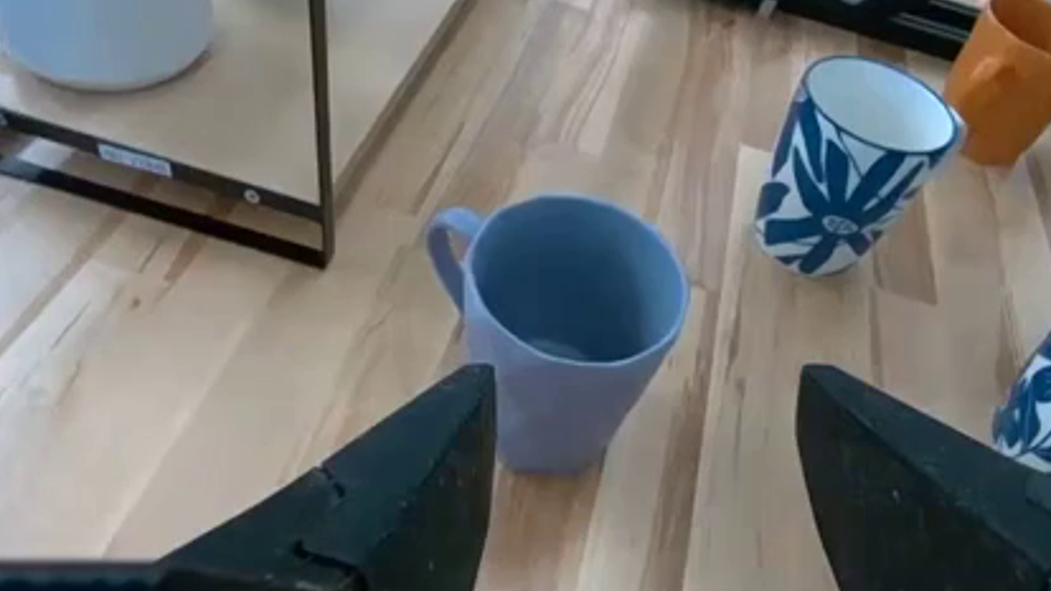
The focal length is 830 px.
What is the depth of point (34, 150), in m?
0.432
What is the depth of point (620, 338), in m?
0.374
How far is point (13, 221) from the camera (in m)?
0.401
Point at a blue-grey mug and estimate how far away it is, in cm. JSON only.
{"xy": [572, 325], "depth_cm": 39.2}
